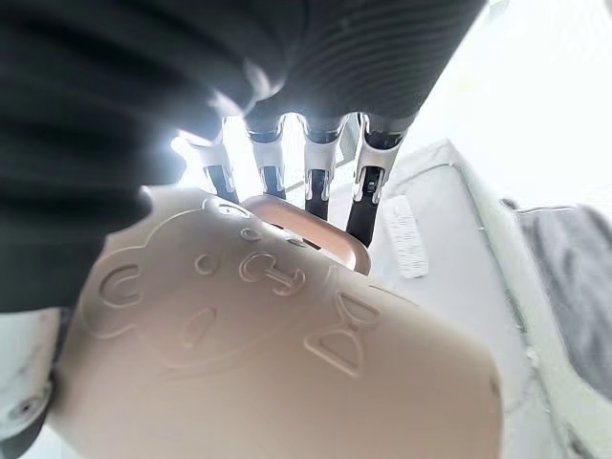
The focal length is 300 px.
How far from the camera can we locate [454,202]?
2.543 feet

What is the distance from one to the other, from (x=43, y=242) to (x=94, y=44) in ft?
0.107

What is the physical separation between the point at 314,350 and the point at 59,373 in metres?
0.056

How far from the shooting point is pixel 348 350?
0.069 meters

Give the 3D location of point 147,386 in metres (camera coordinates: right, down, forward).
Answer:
(-0.029, 0.029, 0.062)

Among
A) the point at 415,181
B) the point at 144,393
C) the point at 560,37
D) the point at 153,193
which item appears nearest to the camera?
the point at 144,393

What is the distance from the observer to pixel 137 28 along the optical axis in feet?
0.140

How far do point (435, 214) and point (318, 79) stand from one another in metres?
0.798

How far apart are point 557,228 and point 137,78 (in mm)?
597

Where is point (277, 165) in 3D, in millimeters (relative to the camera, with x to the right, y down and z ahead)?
(-6, -40, 150)

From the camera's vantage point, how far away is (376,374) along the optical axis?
6.5cm

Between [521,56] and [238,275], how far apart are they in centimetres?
52.7

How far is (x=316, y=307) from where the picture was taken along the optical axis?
0.075 m

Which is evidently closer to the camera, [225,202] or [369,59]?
[369,59]

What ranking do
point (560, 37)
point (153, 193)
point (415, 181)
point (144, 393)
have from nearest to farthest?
point (144, 393) → point (153, 193) → point (560, 37) → point (415, 181)

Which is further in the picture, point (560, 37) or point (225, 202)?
point (560, 37)

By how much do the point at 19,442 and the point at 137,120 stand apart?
0.072 m

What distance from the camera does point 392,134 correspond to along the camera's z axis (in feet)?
0.368

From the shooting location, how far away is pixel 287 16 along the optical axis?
56 millimetres

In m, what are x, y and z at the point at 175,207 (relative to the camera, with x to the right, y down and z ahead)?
(-0.034, -0.012, 0.091)

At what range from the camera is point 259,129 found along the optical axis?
0.127 meters

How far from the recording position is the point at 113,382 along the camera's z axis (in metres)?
0.063

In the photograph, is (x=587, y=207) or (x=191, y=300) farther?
(x=587, y=207)
